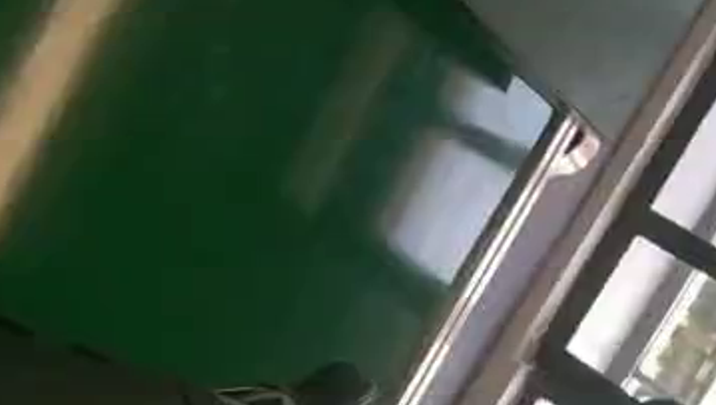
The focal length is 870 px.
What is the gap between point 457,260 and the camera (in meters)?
0.715

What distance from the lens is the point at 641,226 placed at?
2.674m

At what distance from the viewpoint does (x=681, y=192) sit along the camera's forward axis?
2703mm

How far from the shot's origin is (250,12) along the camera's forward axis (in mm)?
405

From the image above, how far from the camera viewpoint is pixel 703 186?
272.3cm

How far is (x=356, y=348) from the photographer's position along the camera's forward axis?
65.7 centimetres

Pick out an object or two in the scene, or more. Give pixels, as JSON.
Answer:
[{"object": "belt", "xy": [140, 84]}]

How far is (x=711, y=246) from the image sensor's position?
8.896ft
